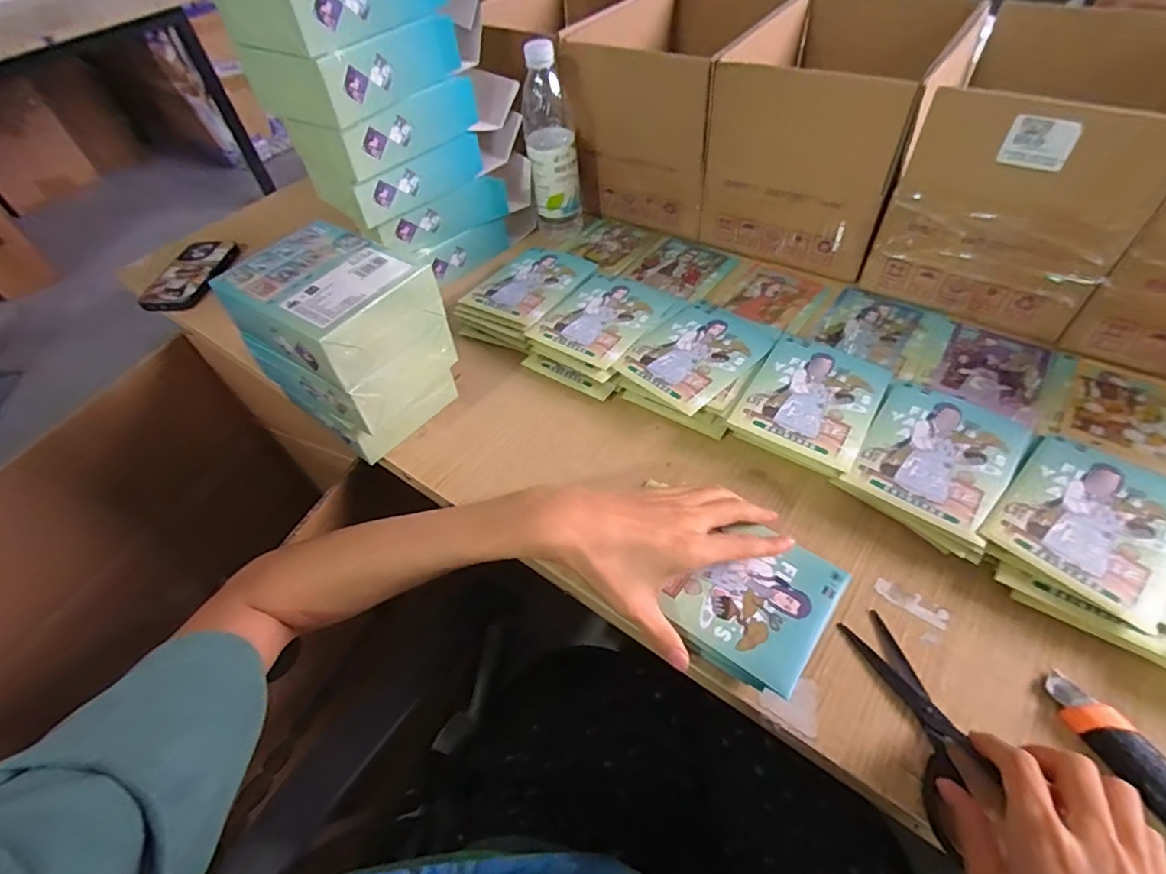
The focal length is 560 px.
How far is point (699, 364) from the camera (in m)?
0.567
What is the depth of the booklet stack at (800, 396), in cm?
52.8
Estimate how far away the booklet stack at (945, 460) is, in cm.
47.7
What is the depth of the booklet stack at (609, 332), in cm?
62.1
